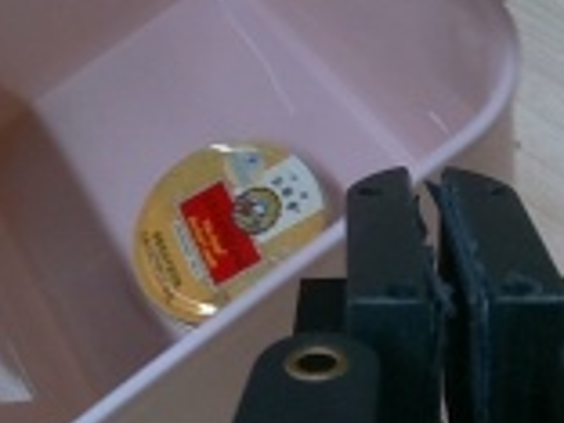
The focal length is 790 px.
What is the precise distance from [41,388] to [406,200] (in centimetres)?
18.9

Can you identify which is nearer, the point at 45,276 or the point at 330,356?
the point at 330,356

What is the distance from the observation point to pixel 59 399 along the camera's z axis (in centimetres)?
26.2

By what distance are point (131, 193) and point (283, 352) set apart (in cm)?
25.3

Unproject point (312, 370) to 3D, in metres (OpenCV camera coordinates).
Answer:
(0.003, 0.014, 0.072)

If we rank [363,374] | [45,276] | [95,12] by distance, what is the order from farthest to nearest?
[95,12] > [45,276] > [363,374]

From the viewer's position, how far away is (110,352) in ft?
0.95

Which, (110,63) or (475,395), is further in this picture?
(110,63)

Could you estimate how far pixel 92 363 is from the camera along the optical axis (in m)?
0.29

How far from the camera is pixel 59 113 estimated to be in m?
0.35

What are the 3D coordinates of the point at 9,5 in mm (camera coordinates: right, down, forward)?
(-107, -82, 318)

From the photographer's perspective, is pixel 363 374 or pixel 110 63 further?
pixel 110 63

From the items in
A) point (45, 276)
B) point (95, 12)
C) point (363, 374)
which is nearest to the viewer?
point (363, 374)

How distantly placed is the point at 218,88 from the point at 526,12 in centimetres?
12.9

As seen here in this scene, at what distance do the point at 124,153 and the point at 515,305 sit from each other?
0.27 meters

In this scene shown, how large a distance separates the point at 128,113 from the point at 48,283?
0.08 metres

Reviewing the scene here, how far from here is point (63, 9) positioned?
332mm

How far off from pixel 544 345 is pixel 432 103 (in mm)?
195

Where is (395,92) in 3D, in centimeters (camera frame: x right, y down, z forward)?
(4.2, -4.4, 28.4)

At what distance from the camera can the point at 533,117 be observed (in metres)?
0.28

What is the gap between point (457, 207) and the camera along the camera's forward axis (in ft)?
0.31

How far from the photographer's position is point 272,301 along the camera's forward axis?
0.479 ft

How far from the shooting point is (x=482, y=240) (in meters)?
0.09
